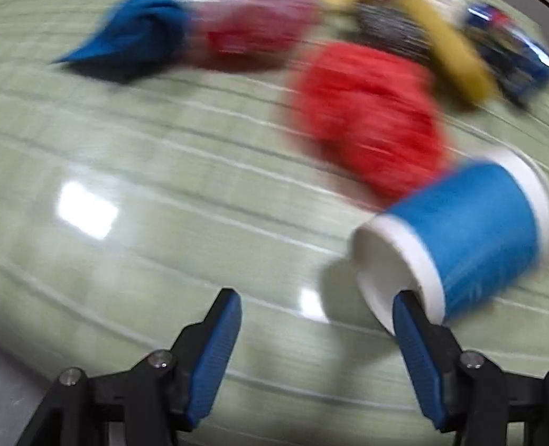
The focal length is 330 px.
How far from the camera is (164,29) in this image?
6.73 inches

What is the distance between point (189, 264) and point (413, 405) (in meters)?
0.119

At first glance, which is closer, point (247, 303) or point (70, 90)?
point (247, 303)

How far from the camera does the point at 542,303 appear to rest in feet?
0.479

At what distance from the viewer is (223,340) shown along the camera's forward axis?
0.098 meters

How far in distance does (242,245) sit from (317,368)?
63 millimetres

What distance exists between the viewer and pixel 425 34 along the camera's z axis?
18.4cm

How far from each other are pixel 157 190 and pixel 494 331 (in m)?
0.190

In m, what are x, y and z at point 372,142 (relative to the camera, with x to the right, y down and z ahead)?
(0.046, -0.038, 0.144)

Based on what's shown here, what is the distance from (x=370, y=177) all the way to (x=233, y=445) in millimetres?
138

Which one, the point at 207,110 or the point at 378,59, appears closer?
the point at 378,59

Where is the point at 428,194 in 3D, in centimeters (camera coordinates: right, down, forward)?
(5.8, -1.1, 11.2)

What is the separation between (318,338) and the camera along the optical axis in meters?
0.130

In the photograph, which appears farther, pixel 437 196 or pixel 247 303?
pixel 247 303

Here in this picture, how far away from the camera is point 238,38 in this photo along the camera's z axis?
7.08 inches

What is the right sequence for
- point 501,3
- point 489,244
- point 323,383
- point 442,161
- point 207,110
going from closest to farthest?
1. point 489,244
2. point 323,383
3. point 442,161
4. point 207,110
5. point 501,3

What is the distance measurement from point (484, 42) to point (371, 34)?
13.6 centimetres

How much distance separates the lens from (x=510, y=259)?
10.1cm

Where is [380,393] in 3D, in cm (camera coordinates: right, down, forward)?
(4.4, 7.5, 12.1)

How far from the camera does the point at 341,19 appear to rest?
239mm

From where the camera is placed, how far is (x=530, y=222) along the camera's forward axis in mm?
100

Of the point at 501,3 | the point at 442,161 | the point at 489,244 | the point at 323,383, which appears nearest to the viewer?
the point at 489,244

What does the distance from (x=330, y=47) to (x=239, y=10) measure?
0.206ft
